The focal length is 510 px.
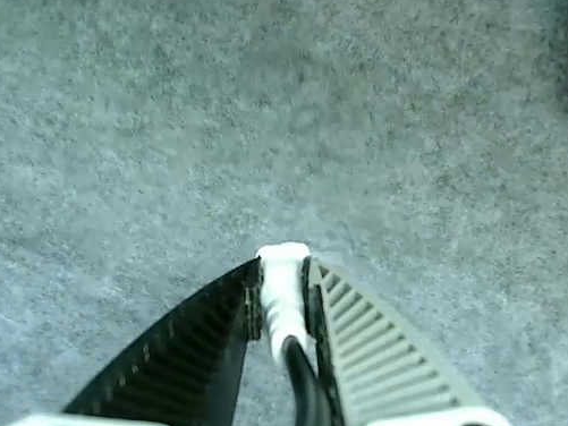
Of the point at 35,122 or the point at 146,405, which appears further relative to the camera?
the point at 35,122

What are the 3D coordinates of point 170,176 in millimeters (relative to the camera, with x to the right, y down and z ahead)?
(-40, -13, 182)

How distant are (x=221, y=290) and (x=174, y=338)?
2.2 cm

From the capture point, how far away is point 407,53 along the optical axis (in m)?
0.176

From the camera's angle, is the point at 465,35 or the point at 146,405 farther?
the point at 465,35

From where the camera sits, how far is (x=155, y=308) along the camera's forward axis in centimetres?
19.2

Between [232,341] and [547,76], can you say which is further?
[547,76]

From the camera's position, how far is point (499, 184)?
0.608 feet

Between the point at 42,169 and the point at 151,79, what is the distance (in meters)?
0.050

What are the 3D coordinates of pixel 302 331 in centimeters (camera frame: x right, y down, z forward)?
(0.4, 2.8, 12.0)

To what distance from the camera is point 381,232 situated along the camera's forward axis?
0.617ft

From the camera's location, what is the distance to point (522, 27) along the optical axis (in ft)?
0.574

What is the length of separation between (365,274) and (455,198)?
0.141 ft

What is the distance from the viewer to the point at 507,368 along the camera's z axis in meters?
0.200

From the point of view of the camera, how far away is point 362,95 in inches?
7.02

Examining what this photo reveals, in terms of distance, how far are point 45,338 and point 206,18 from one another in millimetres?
129

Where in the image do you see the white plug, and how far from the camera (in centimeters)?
(285, 298), 12.8 centimeters

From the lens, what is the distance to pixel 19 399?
0.647 feet
